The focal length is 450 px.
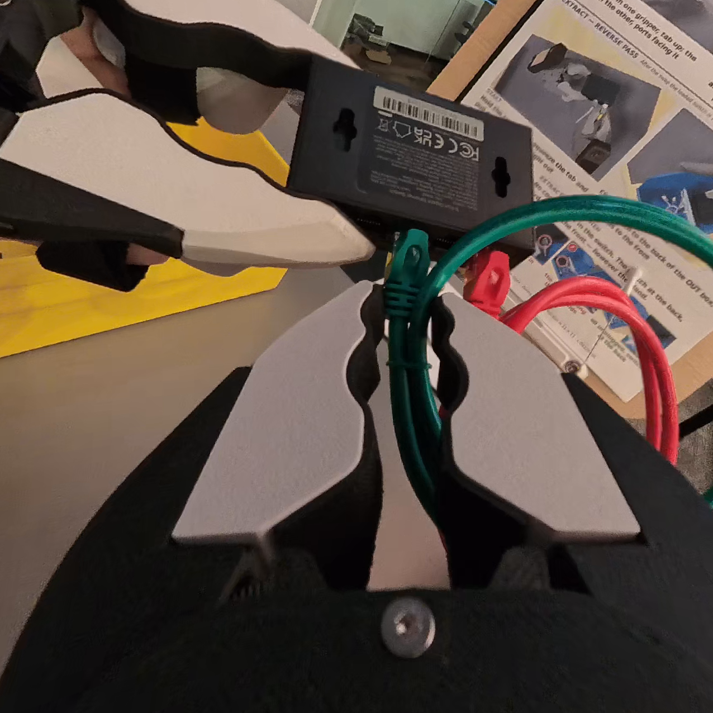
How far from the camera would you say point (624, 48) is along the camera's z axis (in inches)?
12.08

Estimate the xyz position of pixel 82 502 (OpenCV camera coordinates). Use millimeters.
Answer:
(-152, 80, 295)

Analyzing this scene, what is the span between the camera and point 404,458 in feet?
0.408

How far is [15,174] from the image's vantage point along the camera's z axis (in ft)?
0.350

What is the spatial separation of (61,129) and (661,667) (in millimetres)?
147

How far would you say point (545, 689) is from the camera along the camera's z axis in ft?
0.154

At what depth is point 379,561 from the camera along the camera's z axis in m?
0.343

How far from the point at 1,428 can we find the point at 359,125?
0.284 m

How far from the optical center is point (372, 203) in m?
0.134

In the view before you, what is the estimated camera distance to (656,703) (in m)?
0.044

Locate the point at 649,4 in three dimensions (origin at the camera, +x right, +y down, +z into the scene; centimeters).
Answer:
(23.1, -27.7, 29.8)

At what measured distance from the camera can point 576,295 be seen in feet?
0.470

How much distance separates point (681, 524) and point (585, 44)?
403mm

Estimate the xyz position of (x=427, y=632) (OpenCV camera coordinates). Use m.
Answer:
(0.009, 0.031, 0.053)

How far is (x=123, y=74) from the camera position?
15.8 cm
